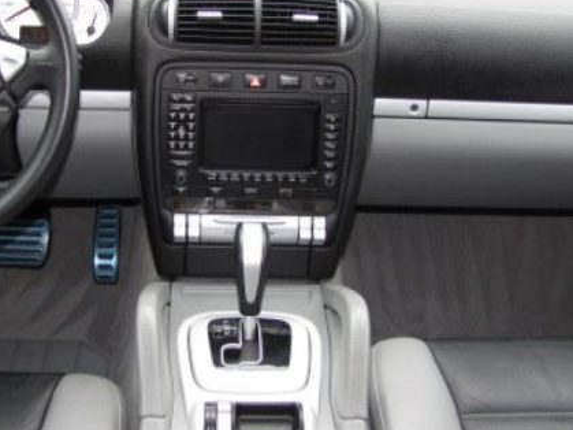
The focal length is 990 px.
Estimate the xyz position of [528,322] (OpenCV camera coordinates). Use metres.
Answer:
(0.80, 0.35, 3.32)

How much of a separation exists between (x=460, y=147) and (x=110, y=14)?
0.96m

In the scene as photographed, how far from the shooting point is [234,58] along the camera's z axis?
2.22 m

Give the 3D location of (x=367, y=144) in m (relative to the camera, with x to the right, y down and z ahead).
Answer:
(0.19, -0.17, 2.39)

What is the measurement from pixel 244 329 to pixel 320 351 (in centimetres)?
19

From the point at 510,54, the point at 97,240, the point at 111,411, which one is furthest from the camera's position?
the point at 97,240

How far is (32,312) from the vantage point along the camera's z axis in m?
3.14

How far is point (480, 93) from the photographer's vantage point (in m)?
2.49

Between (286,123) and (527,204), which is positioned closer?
(286,123)

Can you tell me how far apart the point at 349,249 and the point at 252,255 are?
1099 millimetres

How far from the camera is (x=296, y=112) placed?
2.29 metres

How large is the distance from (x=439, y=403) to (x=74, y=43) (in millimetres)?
1077

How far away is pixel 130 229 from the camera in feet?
10.3

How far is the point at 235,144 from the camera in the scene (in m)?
2.32

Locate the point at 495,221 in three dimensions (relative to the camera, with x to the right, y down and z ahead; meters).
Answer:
(0.71, 0.02, 3.41)

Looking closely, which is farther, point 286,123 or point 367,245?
point 367,245

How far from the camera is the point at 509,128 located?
2561 mm

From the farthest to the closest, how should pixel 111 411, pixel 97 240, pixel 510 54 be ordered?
pixel 97 240 > pixel 510 54 > pixel 111 411

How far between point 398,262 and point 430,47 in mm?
1121

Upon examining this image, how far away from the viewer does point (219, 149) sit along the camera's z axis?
2.32 m

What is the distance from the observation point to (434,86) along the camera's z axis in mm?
2461

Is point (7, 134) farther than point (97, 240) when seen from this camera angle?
No

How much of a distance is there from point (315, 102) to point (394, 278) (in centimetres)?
121
